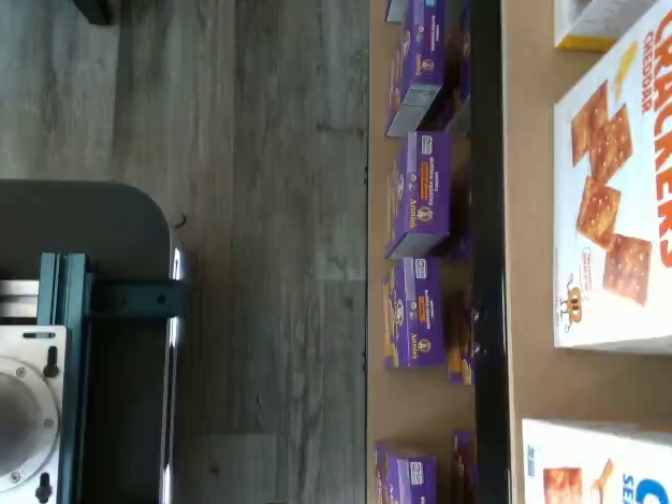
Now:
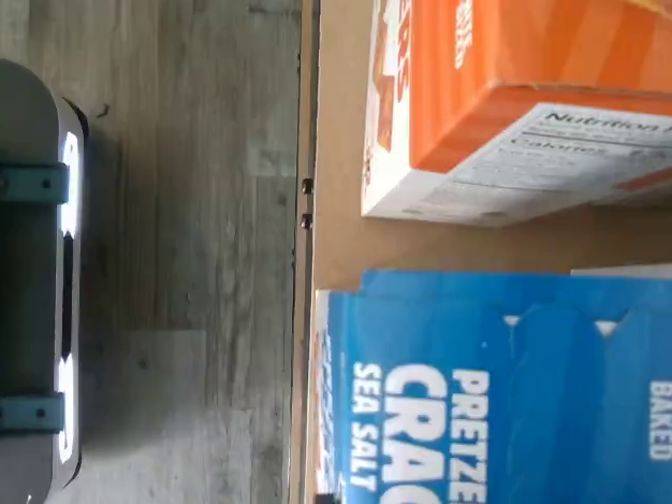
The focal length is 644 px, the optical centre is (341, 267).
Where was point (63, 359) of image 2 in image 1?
[164, 472]
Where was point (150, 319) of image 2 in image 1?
[222, 424]
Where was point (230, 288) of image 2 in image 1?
[299, 391]
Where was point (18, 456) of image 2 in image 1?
out of view
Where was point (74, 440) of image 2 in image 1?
out of view
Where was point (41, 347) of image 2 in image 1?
[146, 462]
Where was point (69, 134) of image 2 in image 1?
[176, 250]
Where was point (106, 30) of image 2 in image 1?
[185, 148]
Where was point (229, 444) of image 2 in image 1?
out of view
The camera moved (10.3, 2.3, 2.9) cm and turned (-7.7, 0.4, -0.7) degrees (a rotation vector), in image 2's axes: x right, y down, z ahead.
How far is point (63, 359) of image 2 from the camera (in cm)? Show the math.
Match in image 1: (164, 472)
Lens distortion: small
Corrected for the turn = (164, 472) rotated by (7.7, -0.4, 0.7) degrees = (163, 378)
Parallax in x = 163 - 63 = 100 px
Pixels from centre = 163 - 341 = -178 px
Depth = (focal length * move right - pixels from centre * move ahead) / parallax = (644 * 10.3 - (-178) * 2.9) / 100 = (6633.2 - (-516.2)) / 100 = 7149.4 / 100 = 71.5 cm
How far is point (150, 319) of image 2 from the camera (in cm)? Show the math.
Match in image 1: (222, 424)
Lens distortion: small
Corrected for the turn = (222, 424) rotated by (7.7, -0.4, 0.7) degrees = (219, 333)
Parallax in x = 219 - 150 = 69 px
Pixels from centre = 219 - 341 = -122 px
Depth = (focal length * move right - pixels from centre * move ahead) / parallax = (644 * 10.3 - (-122) * 2.9) / 69 = (6633.2 - (-353.8)) / 69 = 6987 / 69 = 101.3 cm
